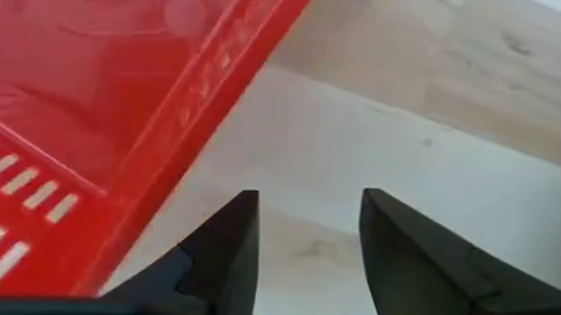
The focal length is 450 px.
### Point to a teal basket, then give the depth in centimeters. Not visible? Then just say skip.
skip

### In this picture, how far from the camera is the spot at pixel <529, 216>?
15.2 centimetres

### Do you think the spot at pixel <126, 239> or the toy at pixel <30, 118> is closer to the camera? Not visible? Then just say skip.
skip

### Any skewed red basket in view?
yes

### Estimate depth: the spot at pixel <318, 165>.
14.6 centimetres

